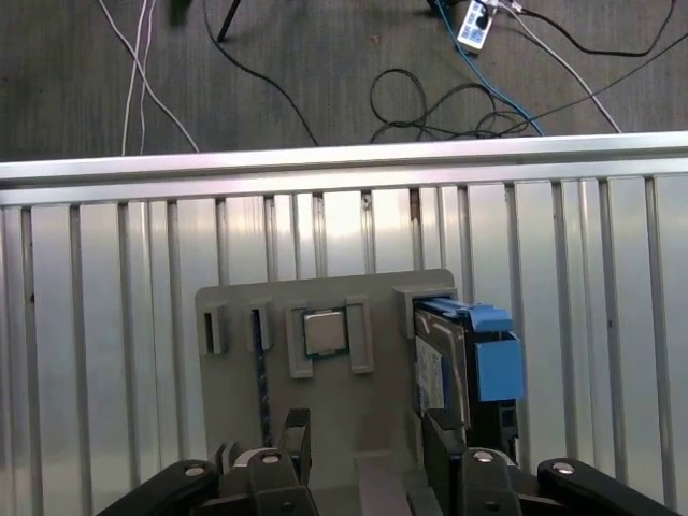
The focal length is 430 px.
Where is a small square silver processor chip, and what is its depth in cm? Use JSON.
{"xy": [324, 325], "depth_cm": 33.1}
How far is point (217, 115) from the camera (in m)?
1.197
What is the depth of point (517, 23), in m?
1.222
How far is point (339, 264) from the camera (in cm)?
35.0
